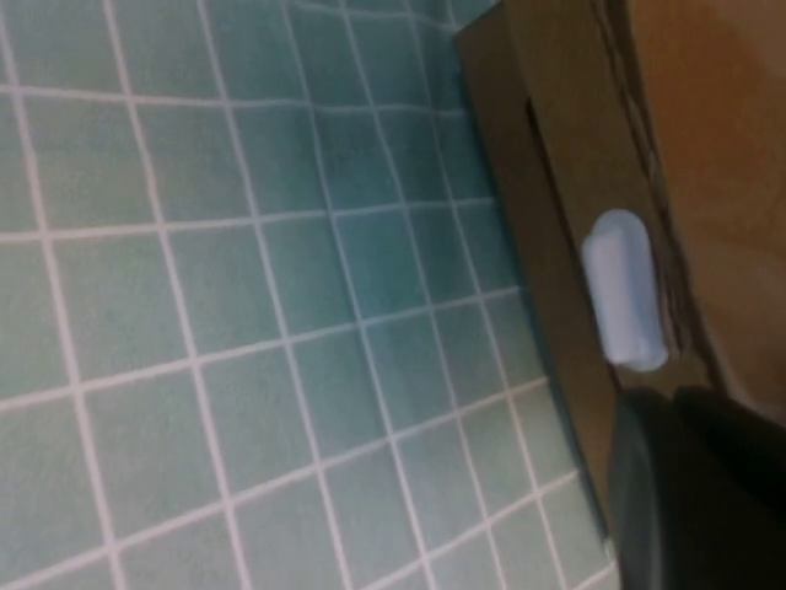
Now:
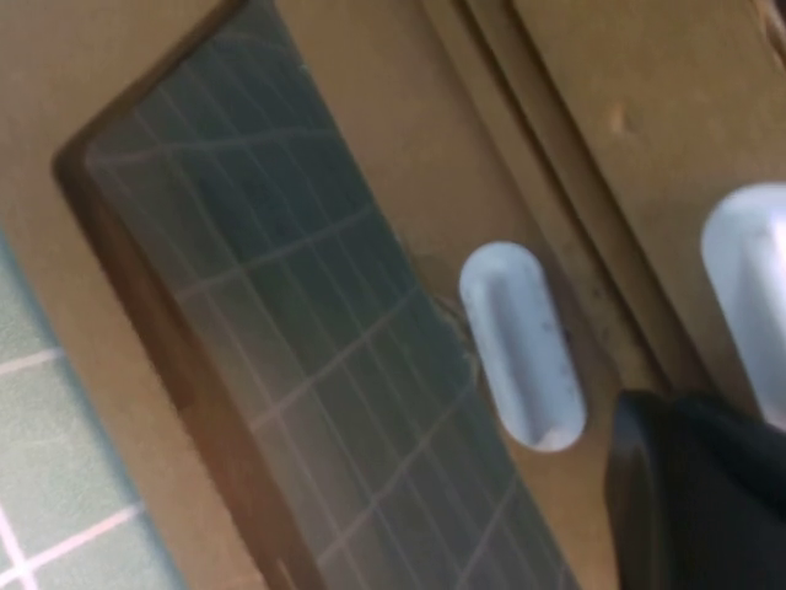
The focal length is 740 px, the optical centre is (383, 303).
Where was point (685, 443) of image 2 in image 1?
on the gripper
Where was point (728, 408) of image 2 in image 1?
on the gripper
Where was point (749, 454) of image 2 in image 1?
on the gripper
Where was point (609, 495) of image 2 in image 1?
on the gripper
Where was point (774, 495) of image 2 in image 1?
on the gripper
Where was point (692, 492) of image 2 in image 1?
on the gripper
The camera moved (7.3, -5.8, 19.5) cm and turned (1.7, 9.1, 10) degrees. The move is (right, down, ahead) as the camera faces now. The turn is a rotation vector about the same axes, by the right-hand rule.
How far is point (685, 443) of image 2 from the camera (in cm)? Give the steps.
Same point in image 1: it moves with the camera, so can't triangulate
Depth ≈ 8.6 cm
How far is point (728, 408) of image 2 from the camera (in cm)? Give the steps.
Same point in image 1: it moves with the camera, so can't triangulate
Depth ≈ 10.1 cm
